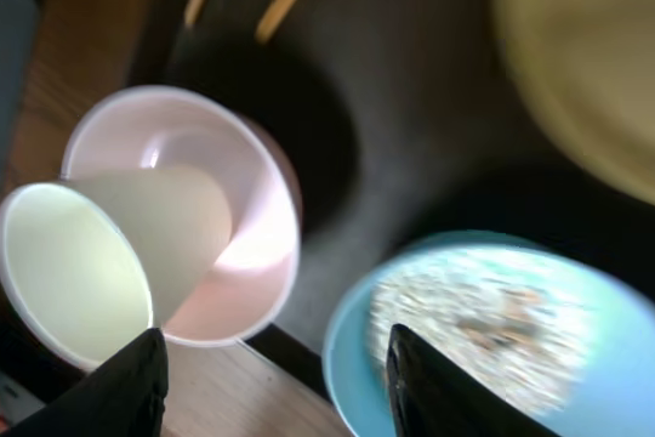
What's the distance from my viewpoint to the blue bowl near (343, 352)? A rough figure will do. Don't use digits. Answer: Eighteen centimetres
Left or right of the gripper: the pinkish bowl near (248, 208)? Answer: Left
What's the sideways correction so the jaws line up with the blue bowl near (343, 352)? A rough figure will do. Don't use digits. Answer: Right three centimetres
